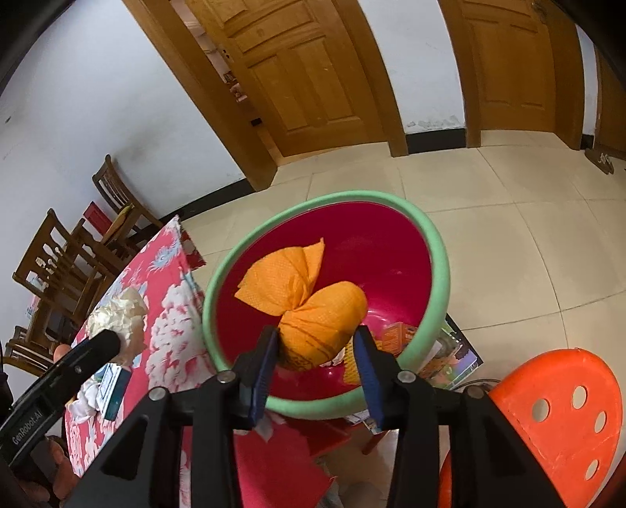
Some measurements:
distance from camera to the orange knotted cloth wad at (x=313, y=309) (cm)? Reply in plain English.

The distance between the lens and the orange knotted cloth wad at (x=313, y=309) is 11.5 centimetres.

camera distance: the spot at pixel (x=267, y=183) less than the spot at pixel (x=310, y=332)?

no

camera to the spot at pixel (x=215, y=154) distance pls
Answer in cm. Reply in plain English.

The camera is separated from the spot at pixel (x=215, y=154) by 128.9 centimetres.

I want to know how far the spot at pixel (x=154, y=160) is from the camera. Answer in cm. Reply in plain English.

The spot at pixel (x=154, y=160) lies at roughly 130.6 centimetres from the camera.

From where this photo was taken, how far away is the spot at pixel (x=389, y=208) (cm)? Reply in plain English.

The depth of the spot at pixel (x=389, y=208) is 23.9 centimetres.

Who is nearer to the camera, the spot at pixel (x=313, y=360) or the spot at pixel (x=324, y=188)? Reply in plain English.

In this photo, of the spot at pixel (x=313, y=360) and the spot at pixel (x=324, y=188), the one closer to the camera is the spot at pixel (x=313, y=360).

